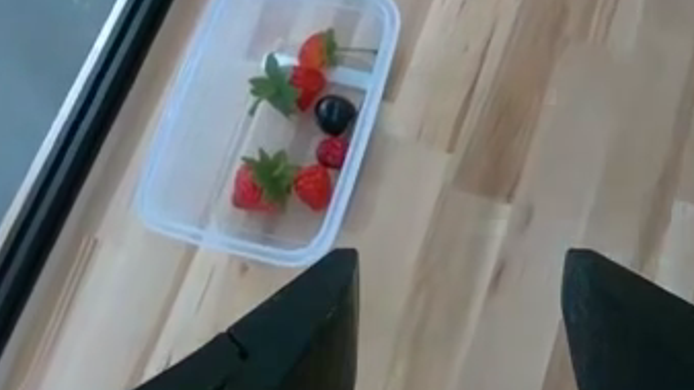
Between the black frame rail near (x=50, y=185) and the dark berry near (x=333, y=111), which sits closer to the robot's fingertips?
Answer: dark berry
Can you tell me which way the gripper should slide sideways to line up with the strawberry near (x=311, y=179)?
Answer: left
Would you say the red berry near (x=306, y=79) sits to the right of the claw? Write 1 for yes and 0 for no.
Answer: 0
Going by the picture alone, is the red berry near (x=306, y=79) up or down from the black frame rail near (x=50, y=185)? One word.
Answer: up
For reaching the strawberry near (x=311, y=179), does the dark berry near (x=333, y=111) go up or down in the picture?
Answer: down
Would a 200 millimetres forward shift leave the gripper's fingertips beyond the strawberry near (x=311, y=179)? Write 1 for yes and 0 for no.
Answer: 0
